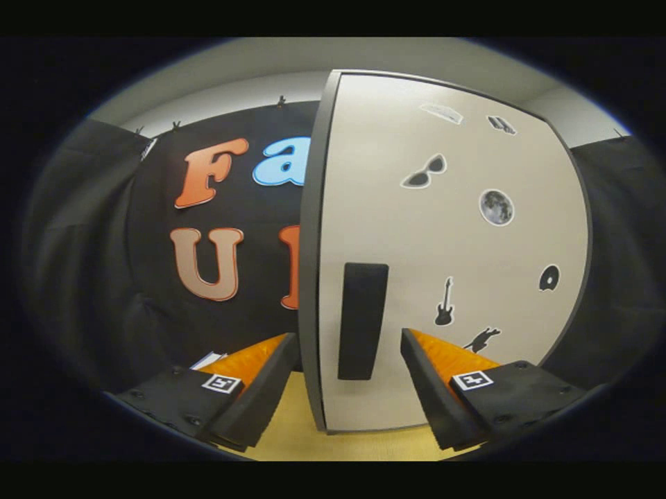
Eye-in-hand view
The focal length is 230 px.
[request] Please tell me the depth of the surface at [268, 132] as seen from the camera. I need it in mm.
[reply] roughly 740 mm
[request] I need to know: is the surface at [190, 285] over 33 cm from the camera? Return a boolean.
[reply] true
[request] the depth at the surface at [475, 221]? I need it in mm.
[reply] roughly 190 mm
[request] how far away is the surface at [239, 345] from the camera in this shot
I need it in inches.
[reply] roughly 28.1 in
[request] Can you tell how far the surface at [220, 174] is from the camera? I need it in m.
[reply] roughly 0.736 m
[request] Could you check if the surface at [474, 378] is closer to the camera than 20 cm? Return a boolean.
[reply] true
